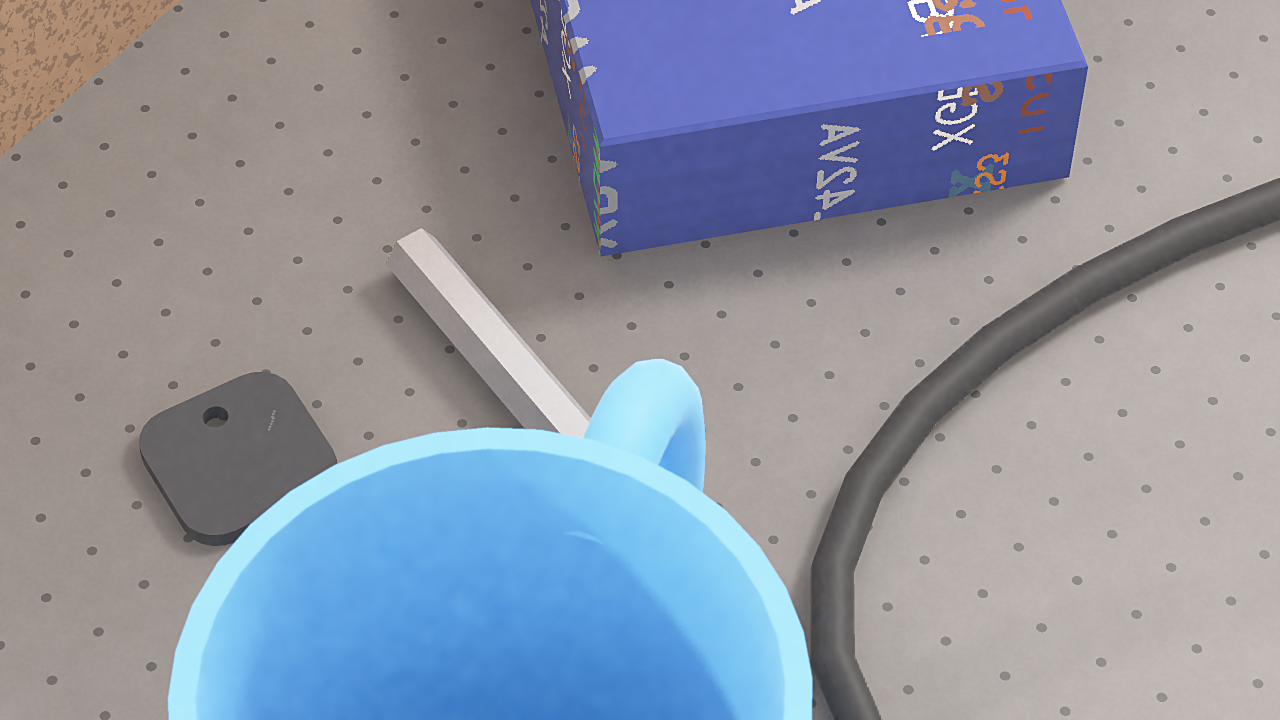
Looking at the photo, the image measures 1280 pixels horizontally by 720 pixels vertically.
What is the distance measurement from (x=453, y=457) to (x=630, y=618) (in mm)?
36

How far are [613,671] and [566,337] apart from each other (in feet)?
0.36

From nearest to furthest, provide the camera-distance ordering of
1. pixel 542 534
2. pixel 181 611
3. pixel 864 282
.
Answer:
pixel 542 534 < pixel 181 611 < pixel 864 282

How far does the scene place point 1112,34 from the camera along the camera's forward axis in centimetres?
55.6

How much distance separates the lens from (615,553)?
39.3 cm

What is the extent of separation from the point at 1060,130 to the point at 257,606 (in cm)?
19.6

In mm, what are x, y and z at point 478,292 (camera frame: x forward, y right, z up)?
(513, -25, 11)

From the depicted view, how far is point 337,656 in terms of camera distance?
0.40 metres

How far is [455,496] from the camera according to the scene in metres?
0.39

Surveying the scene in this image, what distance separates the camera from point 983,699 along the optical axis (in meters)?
0.48

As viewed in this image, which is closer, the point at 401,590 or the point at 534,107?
the point at 401,590

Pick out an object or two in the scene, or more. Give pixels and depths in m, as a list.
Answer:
- key [233,454]: 0.499 m

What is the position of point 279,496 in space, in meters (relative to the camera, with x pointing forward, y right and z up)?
(0.494, -0.055, -0.021)

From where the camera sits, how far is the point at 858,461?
0.50m

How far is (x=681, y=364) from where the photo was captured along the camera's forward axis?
513 millimetres

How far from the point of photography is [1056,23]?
51.9 centimetres

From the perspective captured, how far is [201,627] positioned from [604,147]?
0.16 m

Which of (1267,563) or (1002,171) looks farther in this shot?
(1002,171)
